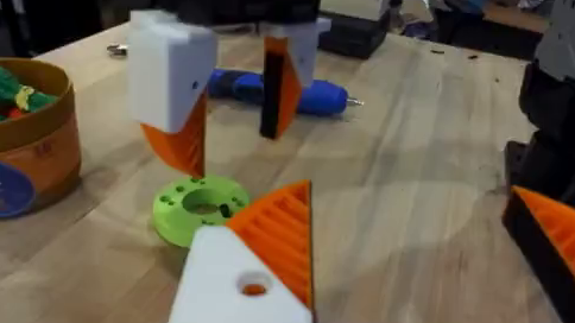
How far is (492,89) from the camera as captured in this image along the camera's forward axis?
0.73m

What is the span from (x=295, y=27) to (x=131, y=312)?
9.39 inches

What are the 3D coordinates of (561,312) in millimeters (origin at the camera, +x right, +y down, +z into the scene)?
(115, 63, 174)

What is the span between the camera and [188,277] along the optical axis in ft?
0.43

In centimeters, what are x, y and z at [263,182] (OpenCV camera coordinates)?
(-2.6, 2.3, 46.5)

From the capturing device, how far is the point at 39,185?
15.38 inches

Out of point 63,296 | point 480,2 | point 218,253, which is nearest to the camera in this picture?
point 218,253

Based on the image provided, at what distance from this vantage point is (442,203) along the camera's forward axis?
0.46 metres

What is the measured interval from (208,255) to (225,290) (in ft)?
0.05

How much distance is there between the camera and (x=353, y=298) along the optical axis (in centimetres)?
34.4

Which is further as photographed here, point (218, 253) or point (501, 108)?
point (501, 108)

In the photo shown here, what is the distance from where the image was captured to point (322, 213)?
0.43 metres

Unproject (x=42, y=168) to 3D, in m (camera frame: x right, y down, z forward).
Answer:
(-0.210, 0.006, 0.382)

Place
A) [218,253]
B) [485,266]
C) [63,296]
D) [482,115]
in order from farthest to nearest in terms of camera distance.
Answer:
[482,115], [485,266], [63,296], [218,253]

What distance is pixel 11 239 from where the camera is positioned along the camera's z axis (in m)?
0.37

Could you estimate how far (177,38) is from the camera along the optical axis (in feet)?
0.81

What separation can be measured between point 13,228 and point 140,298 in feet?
0.47

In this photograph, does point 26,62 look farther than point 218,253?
Yes

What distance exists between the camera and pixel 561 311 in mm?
174

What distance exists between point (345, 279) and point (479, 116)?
40.4cm

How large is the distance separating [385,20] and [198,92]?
2.221ft

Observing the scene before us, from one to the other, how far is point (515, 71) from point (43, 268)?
2.706ft

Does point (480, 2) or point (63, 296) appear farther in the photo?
point (480, 2)
